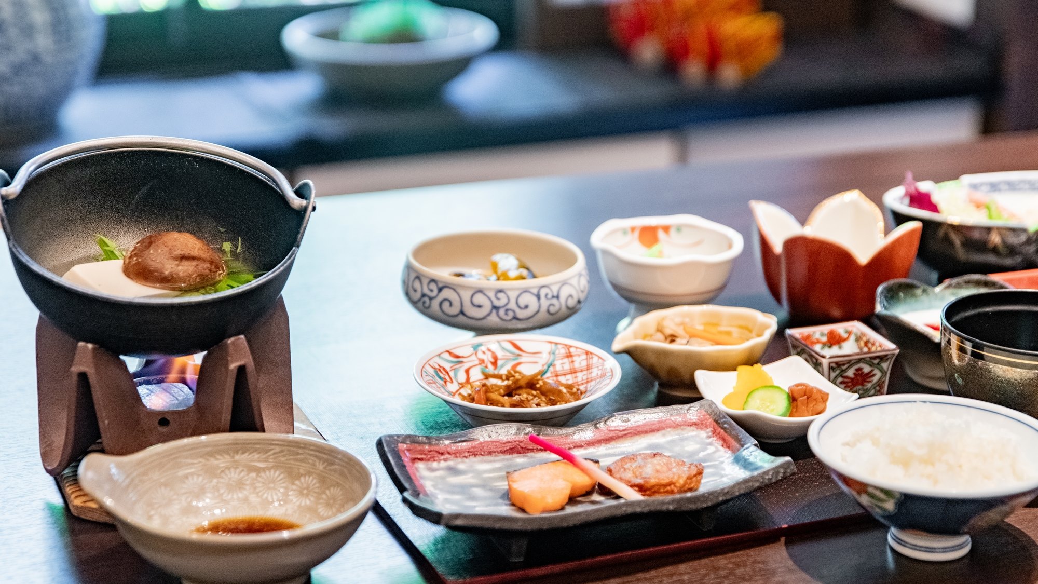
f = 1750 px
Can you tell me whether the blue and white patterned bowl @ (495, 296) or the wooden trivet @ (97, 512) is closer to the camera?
Going with the wooden trivet.
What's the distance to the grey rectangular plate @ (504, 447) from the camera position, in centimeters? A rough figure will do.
The camera is 90cm from the grey rectangular plate @ (504, 447).
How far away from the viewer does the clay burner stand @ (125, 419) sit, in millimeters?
It's roughly 884mm from the lens.
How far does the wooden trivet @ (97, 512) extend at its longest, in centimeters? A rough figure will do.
13cm or so.
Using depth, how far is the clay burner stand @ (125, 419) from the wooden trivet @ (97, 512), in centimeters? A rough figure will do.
It's about 5cm.
